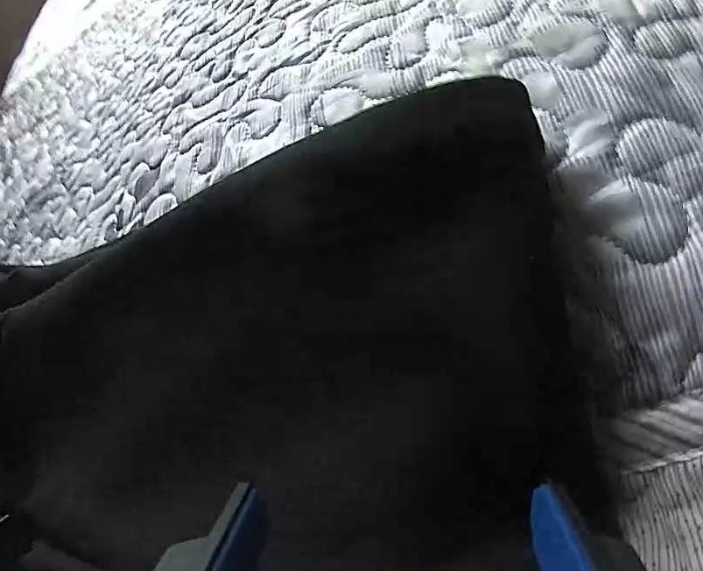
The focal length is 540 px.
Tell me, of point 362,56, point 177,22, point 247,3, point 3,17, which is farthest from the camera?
point 3,17

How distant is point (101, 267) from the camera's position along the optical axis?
0.642 feet

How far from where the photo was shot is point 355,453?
13.2 centimetres

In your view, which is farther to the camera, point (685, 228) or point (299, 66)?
point (299, 66)

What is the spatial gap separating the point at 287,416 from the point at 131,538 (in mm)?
88

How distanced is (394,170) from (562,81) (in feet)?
0.204

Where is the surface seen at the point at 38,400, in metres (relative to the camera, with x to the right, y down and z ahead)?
(-0.148, 0.048, 0.218)

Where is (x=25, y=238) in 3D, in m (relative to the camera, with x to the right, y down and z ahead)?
(-0.254, -0.045, 0.366)

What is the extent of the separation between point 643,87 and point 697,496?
0.371ft

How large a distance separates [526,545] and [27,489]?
9.30 inches

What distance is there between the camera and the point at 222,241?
0.168 m

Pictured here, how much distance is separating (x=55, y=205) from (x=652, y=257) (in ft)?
1.239

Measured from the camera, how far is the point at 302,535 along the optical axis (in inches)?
5.25

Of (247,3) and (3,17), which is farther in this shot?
(3,17)

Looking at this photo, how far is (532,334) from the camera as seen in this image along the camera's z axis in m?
0.120

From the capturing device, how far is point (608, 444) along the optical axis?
0.114 meters

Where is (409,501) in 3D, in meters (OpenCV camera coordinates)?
(0.014, 0.052, 0.122)

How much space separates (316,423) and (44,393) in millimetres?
153

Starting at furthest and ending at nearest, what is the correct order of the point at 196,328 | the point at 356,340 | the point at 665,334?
the point at 196,328 → the point at 356,340 → the point at 665,334

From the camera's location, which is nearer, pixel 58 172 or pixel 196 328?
pixel 196 328

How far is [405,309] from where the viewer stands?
0.136 metres

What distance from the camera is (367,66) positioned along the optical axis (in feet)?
0.657

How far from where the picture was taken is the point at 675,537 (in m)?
0.096
